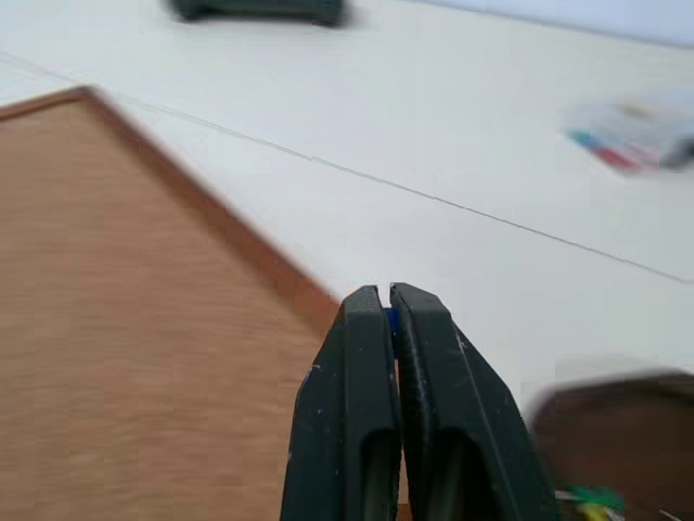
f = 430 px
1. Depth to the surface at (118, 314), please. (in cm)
18.8 centimetres
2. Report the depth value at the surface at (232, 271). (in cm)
21.2 centimetres
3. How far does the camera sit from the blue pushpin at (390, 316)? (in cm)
8.3 centimetres
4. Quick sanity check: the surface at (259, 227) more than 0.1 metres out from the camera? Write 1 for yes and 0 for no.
1
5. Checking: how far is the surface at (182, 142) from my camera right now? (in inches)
12.4 inches
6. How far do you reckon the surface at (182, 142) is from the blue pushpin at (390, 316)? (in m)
0.283 metres
